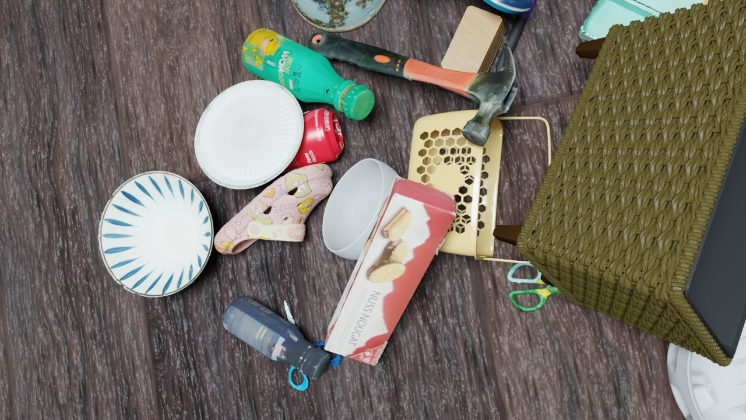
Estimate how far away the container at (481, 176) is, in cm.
67.5
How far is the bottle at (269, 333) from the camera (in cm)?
73.7
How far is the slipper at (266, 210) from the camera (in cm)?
74.0
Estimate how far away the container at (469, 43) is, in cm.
72.1
